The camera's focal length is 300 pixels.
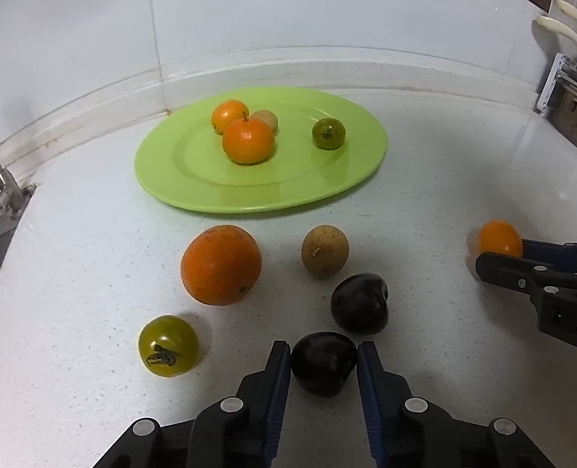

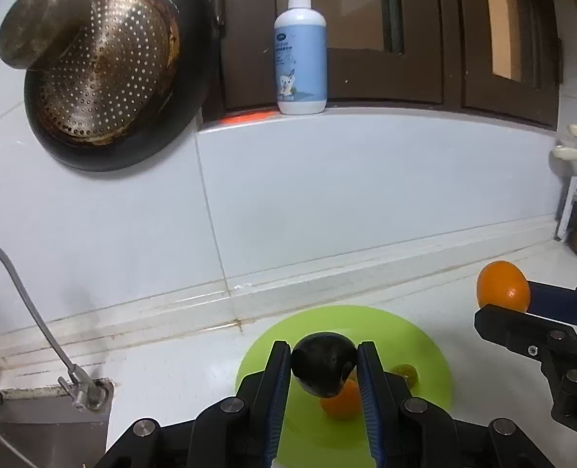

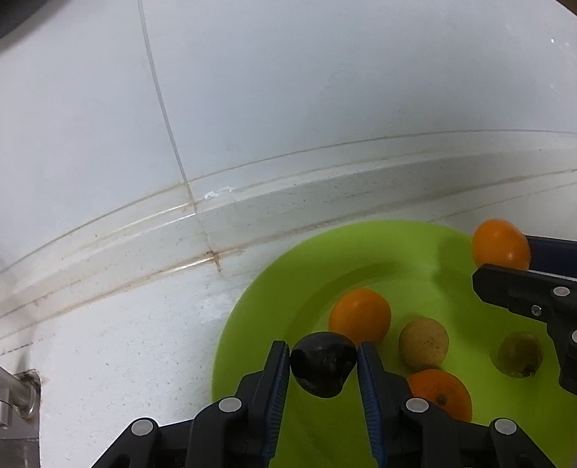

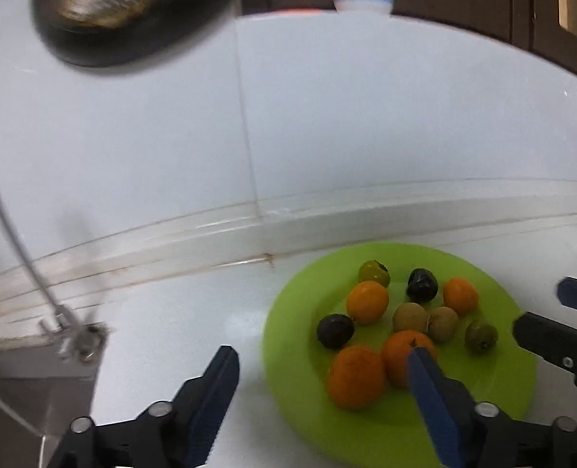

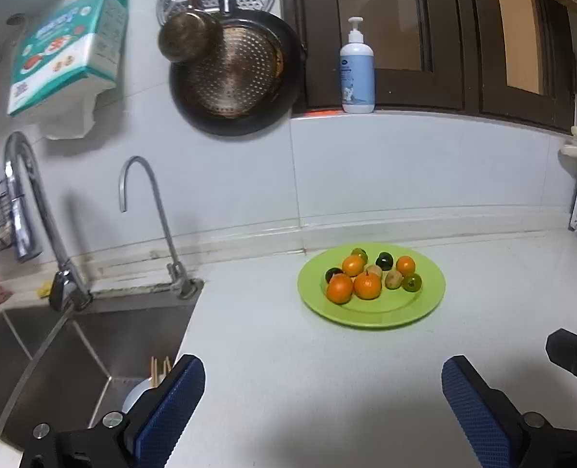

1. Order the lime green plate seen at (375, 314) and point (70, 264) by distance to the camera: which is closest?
lime green plate seen at (375, 314)
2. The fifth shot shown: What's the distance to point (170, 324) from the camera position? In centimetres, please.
48.5
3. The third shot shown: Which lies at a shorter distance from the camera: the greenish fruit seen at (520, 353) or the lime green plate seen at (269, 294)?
greenish fruit
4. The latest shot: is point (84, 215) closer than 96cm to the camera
yep
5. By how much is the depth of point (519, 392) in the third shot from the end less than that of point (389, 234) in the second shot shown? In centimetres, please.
29.3
